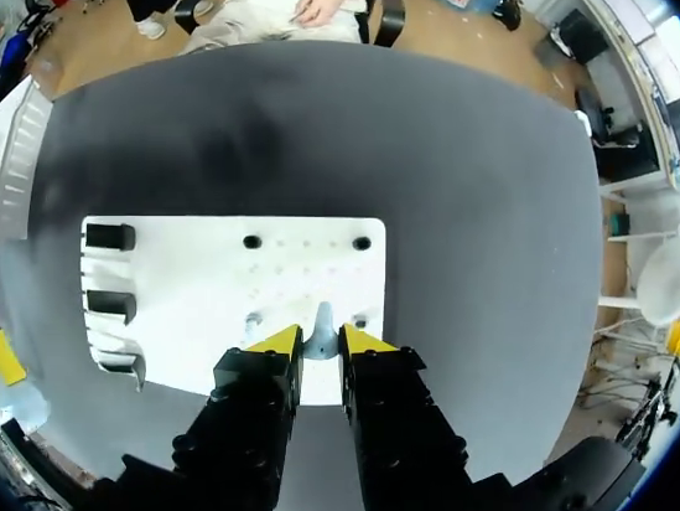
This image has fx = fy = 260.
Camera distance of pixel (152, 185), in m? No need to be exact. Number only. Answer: 0.19
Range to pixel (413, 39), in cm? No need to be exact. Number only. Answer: 96
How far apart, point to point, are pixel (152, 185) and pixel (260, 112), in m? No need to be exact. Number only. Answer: 0.12
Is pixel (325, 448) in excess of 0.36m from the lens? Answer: Nope
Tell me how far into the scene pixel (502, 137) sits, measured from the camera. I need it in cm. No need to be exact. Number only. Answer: 22
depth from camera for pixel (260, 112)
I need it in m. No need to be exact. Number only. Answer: 0.20
